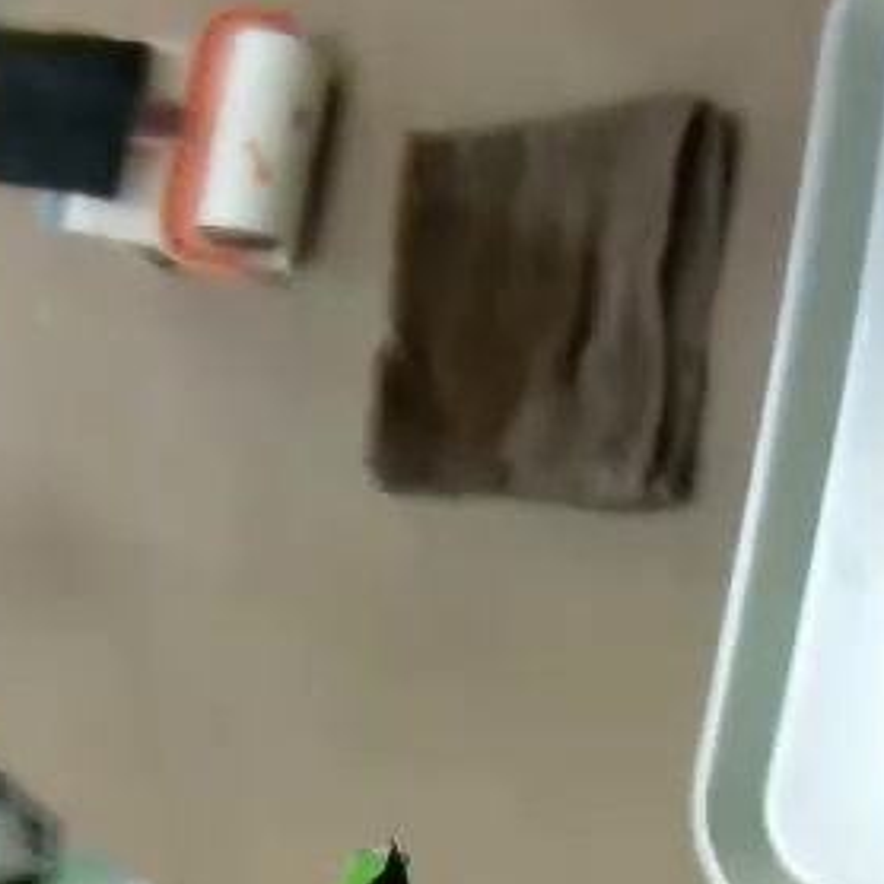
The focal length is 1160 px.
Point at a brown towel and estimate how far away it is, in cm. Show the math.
Location: (538, 373)
Edges: (527, 495), (574, 116)
Size in pixels = sqrt((574 - 527)**2 + (495 - 116)**2) = 382 px
Actual size ~ 15.4 cm
Depth = focal length * actual size / size in pixels = 1160 * 15.4 / 382 = 46.8 cm
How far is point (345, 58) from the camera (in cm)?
55.9
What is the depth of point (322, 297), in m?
0.553
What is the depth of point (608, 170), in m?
0.433
